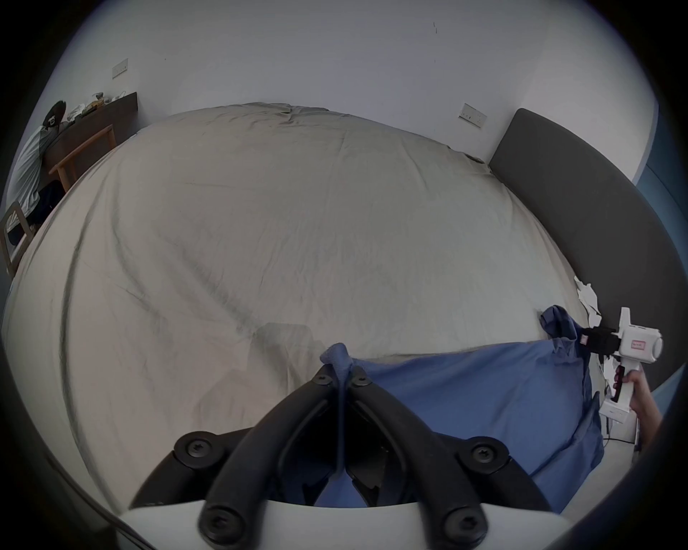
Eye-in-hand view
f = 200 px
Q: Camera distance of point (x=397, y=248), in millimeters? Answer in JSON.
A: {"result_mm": 266}
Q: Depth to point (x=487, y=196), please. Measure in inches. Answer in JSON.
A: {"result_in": 21.4}
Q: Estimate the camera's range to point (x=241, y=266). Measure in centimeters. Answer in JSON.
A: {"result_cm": 19.8}
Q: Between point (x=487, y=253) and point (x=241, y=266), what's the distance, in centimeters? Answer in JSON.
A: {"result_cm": 40.0}
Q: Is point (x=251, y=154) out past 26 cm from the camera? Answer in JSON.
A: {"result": true}
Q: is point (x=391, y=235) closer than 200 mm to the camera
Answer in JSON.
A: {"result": false}
